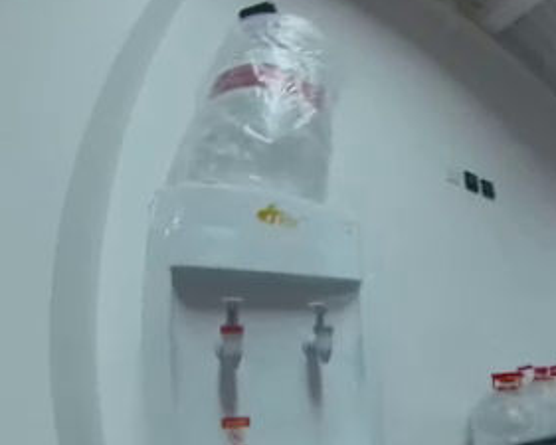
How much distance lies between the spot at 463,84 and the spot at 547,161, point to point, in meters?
About 0.842 meters apart.
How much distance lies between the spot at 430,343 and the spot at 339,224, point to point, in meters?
About 0.695 meters apart.
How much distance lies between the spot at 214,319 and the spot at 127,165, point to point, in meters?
About 0.588 meters apart.
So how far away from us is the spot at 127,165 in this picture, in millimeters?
Maybe 785 millimeters.
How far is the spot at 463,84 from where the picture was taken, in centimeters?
About 152.8 centimeters from the camera.
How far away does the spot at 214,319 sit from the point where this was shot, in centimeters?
34.6 centimeters, roughly.
